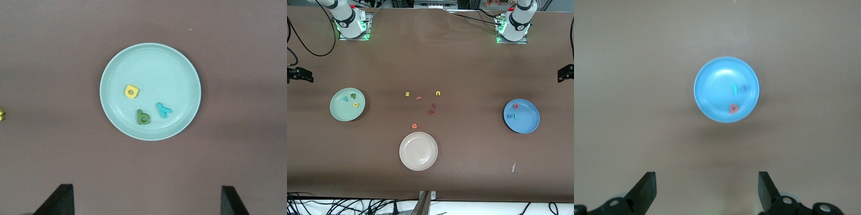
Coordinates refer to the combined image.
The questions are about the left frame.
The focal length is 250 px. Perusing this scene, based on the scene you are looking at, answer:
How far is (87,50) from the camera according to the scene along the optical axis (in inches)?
19.88

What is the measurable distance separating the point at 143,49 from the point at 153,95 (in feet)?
0.315

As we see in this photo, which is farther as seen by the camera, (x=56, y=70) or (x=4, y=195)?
(x=4, y=195)

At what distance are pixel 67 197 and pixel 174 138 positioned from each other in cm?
41.3

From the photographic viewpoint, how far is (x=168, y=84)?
50.4 cm

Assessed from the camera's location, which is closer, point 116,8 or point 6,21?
point 116,8

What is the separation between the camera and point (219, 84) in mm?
496

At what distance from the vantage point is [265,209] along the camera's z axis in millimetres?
575

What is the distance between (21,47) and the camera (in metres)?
0.517

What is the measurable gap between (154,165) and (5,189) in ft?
1.210

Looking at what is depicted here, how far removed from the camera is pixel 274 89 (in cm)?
48.6

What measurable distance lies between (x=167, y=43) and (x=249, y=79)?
0.592 ft

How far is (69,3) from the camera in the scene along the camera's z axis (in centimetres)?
48.0

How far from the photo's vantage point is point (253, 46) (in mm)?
465

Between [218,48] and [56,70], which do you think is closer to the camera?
[218,48]

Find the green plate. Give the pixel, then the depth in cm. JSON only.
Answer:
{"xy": [151, 70], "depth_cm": 49.8}

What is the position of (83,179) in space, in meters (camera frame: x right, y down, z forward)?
(-0.139, 0.168, 0.603)

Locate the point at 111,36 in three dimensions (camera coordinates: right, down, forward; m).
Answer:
(-0.062, -0.139, 0.491)
